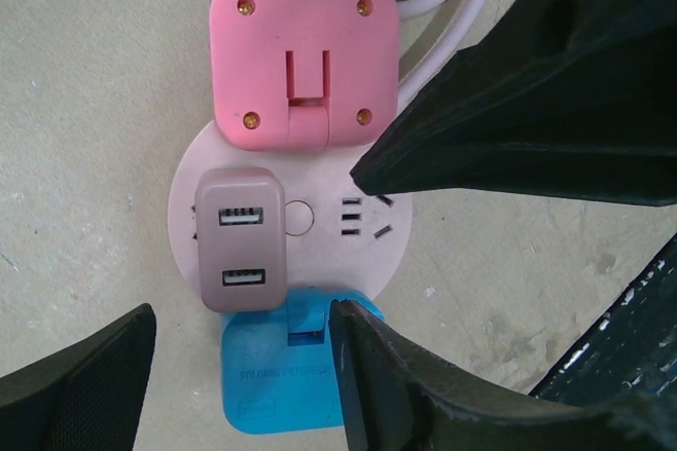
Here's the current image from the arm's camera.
Operator: Of the square pink plug at (304,67) and the blue plug at (284,379), which is closer to the fingertips on the gripper?
Robot: blue plug
Operator: Up or down in the image: which way must the socket move to reach the blue plug at (284,379)?
Robot: down
Operator: Would 10 cm of travel straight ahead put the fingertips further forward than the socket?
Robot: yes
Operator: is the taupe USB charger farther than 7.3 cm from the gripper fingertips, measured straight-line?
Robot: no
Operator: is the robot hand on the right or left of the socket in this shot?
Robot: left
